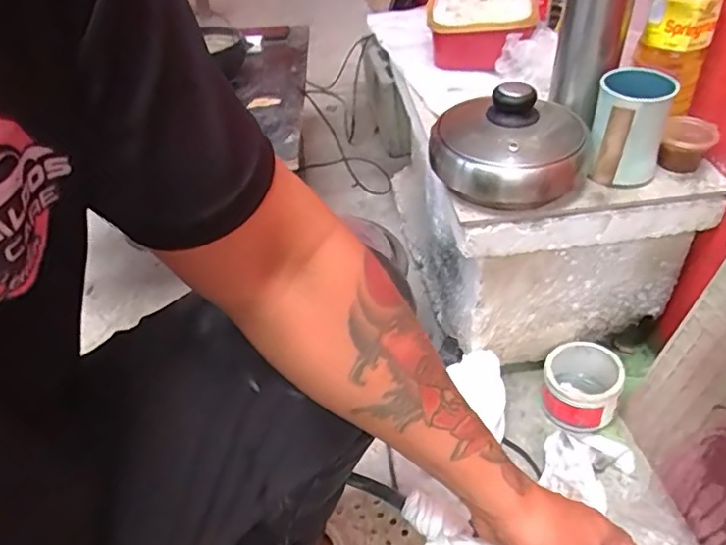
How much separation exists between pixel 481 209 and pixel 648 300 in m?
0.33

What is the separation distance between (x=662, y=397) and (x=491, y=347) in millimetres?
228

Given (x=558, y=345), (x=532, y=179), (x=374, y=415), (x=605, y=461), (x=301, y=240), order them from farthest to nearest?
(x=558, y=345), (x=605, y=461), (x=532, y=179), (x=374, y=415), (x=301, y=240)

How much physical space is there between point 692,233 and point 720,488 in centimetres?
30.5

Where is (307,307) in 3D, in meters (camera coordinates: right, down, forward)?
(-0.030, 0.020, 0.320)

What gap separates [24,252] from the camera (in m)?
0.24

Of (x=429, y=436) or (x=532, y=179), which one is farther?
(x=532, y=179)

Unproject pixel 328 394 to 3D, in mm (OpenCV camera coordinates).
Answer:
(-21, 73, 348)

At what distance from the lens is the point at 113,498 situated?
1.125 feet

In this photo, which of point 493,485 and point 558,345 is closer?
point 493,485

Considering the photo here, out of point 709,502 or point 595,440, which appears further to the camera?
point 595,440

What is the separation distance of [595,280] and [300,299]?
0.55 metres

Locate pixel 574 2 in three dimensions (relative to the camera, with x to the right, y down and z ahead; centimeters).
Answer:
(23.2, -29.5, 62.9)

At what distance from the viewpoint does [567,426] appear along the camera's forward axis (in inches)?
30.97

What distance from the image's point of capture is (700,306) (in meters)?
0.69

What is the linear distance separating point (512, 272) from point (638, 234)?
15.4 centimetres

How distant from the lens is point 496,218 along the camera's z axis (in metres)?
0.65

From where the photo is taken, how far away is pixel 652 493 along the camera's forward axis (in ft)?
2.35

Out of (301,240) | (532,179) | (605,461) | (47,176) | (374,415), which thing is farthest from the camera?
(605,461)

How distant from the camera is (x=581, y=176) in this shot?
2.139 feet

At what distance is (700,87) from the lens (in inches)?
29.14

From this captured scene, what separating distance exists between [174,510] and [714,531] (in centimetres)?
61.2

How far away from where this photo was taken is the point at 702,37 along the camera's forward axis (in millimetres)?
638
